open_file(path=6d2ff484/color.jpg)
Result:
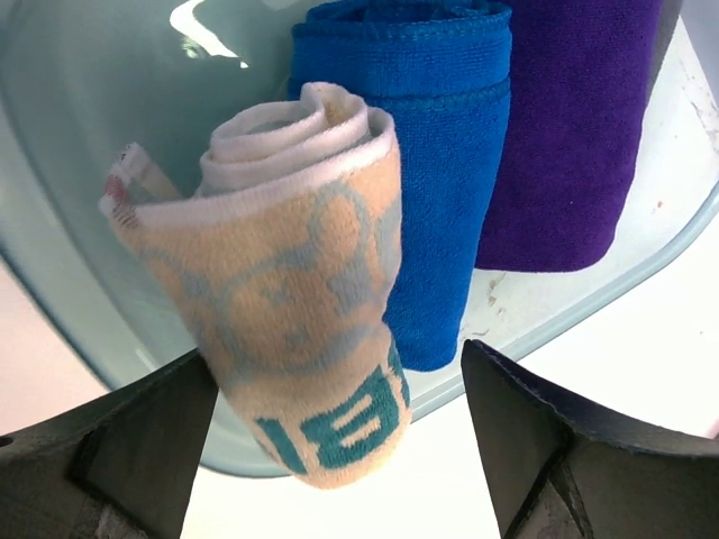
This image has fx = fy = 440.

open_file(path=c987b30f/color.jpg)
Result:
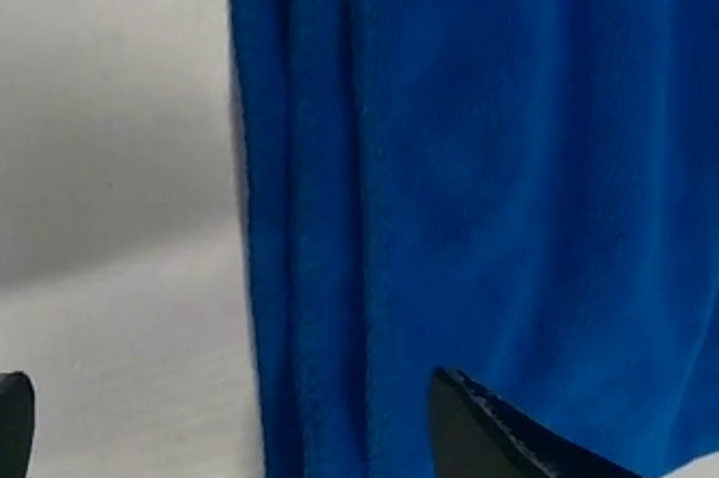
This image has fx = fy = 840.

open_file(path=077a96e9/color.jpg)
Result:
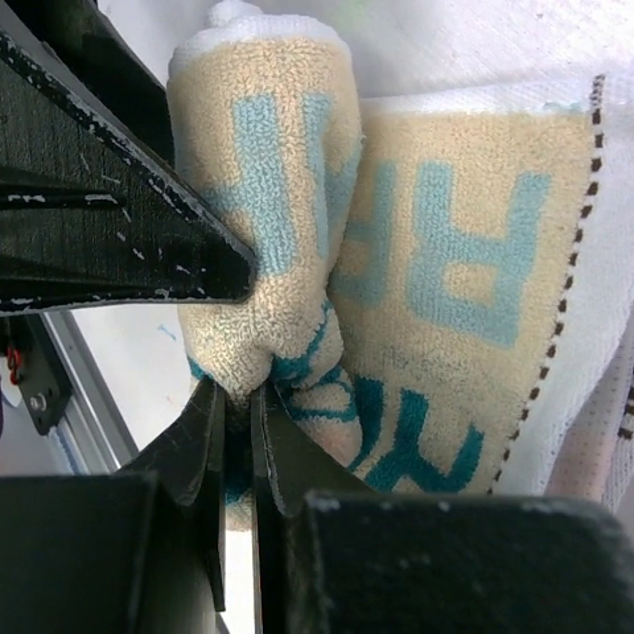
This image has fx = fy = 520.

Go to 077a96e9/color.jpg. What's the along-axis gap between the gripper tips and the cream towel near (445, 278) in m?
0.019m
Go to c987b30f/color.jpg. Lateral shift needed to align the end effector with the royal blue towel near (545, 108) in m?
0.071m to the right
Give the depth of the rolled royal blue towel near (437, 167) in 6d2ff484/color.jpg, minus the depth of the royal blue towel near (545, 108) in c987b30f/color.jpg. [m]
-0.039m
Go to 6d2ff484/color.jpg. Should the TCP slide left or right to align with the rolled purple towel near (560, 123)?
Right
